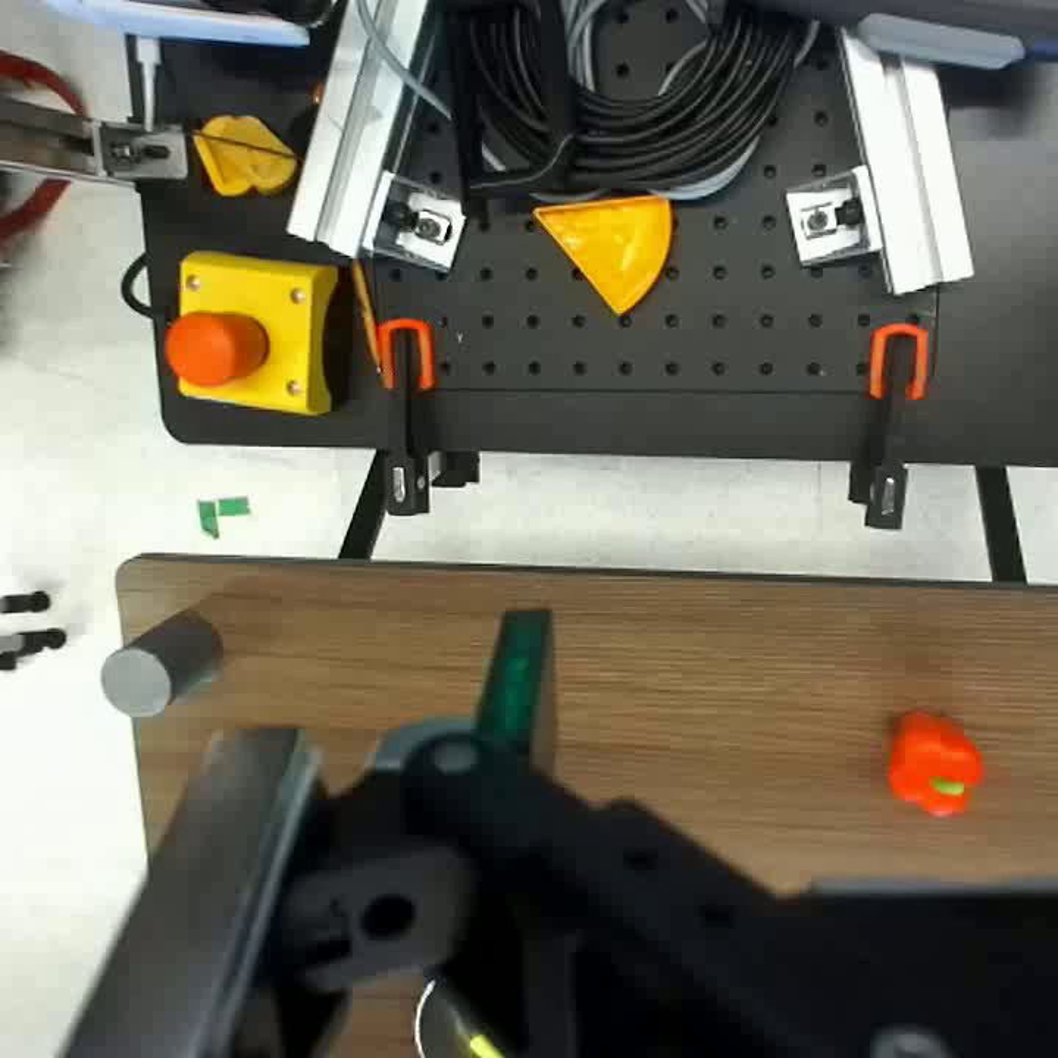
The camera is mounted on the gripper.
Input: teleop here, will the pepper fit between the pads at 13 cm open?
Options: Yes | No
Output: Yes
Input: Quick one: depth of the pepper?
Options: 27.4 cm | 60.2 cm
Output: 60.2 cm
